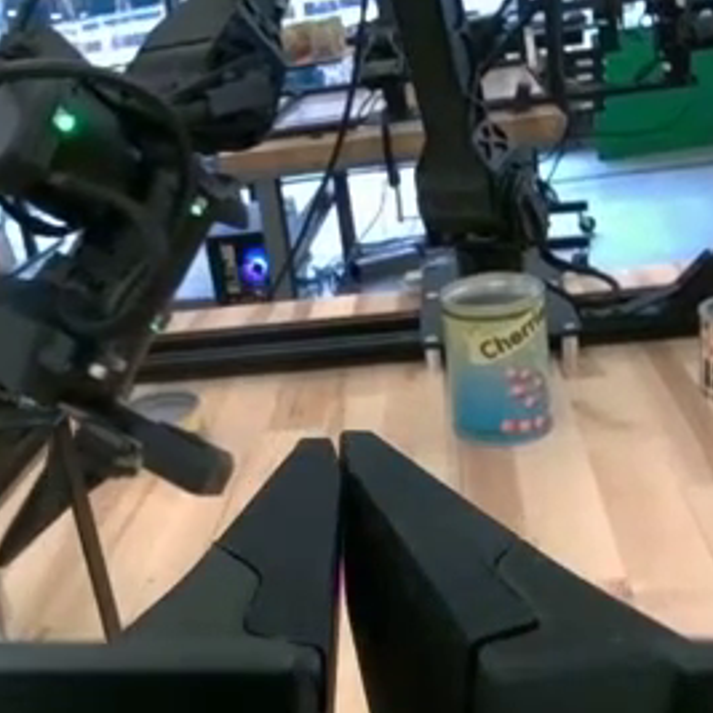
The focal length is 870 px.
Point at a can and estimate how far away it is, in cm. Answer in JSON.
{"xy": [495, 300], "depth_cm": 55.7}
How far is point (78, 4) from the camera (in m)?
4.343
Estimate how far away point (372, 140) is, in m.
2.000
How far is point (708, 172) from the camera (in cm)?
370.0
